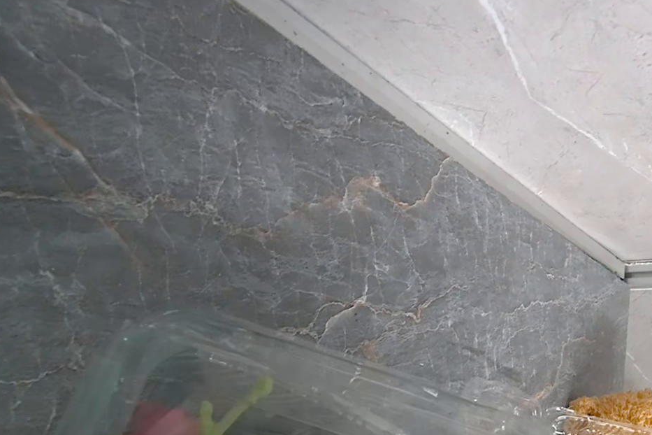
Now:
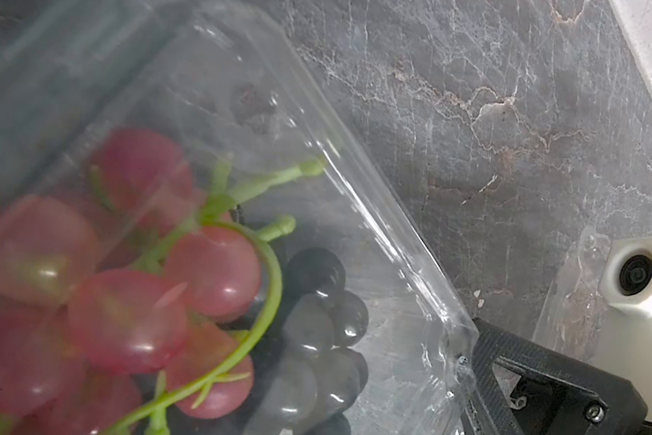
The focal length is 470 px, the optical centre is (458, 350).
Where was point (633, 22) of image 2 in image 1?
[501, 161]
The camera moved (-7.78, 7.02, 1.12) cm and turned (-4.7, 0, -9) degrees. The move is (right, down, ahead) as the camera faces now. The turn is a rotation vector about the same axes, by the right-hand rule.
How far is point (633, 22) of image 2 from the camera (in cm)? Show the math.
Same point in image 1: (501, 161)
Lens distortion: small, but non-square pixels can throw off triangulation
Estimated depth ~ 37.3 cm
